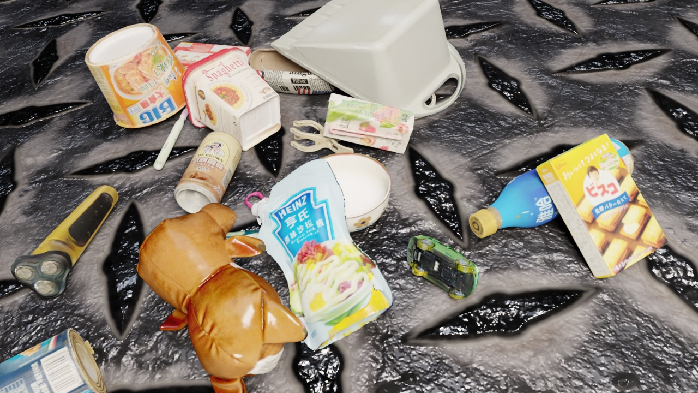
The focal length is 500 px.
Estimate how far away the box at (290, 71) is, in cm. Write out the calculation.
Edges: (256, 50), (327, 93)
Physical size ≈ 13.9 cm
Apparent size = √((327 - 256)² + (93 - 50)²) = 83 px
Distance from the camera = focal length · physical size / apparent size = 500 · 13.9 / 83 = 83.7 cm
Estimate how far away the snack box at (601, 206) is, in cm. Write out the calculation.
Edges: (572, 148), (635, 262)
Physical size ≈ 14.5 cm
Apparent size = √((635 - 572)² + (262 - 148)²) = 130 px
Distance from the camera = focal length · physical size / apparent size = 500 · 14.5 / 130 = 55.8 cm
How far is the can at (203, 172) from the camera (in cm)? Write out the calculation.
Edges: (231, 136), (188, 212)
Physical size ≈ 12.0 cm
Apparent size = √((231 - 188)² + (212 - 136)²) = 87 px
Distance from the camera = focal length · physical size / apparent size = 500 · 12.0 / 87 = 69.0 cm
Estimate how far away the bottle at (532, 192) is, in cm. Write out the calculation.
Edges: (470, 228), (629, 149)
Physical size ≈ 21.3 cm
Apparent size = √((629 - 470)² + (228 - 149)²) = 178 px
Distance from the camera = focal length · physical size / apparent size = 500 · 21.3 / 178 = 59.8 cm
